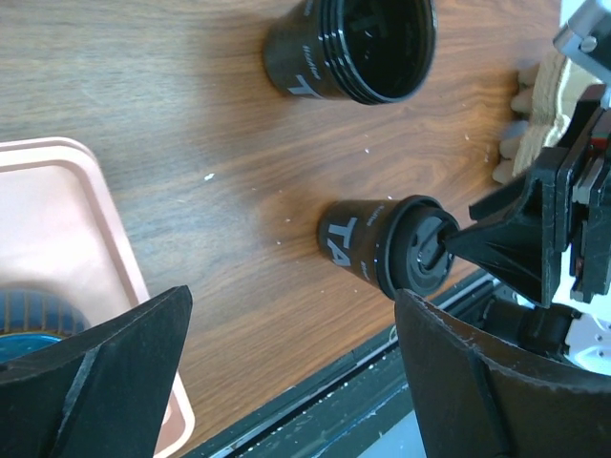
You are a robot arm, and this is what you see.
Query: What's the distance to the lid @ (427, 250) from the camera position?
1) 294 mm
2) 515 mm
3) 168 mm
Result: 1) 294 mm
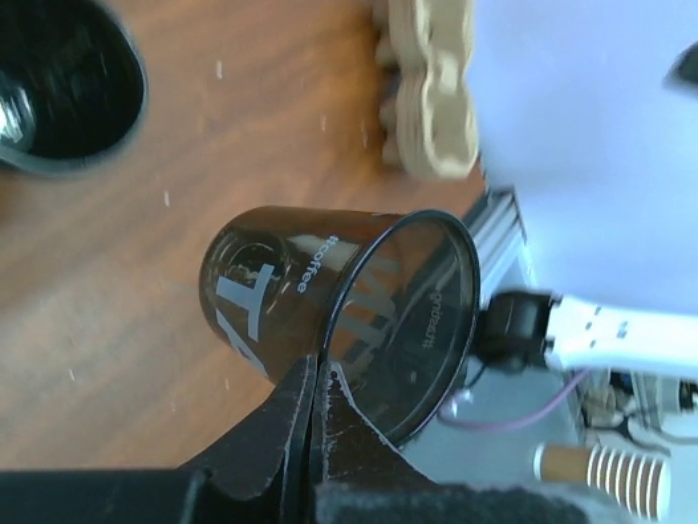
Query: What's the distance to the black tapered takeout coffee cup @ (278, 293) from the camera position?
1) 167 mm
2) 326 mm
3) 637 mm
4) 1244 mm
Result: 1) 167 mm
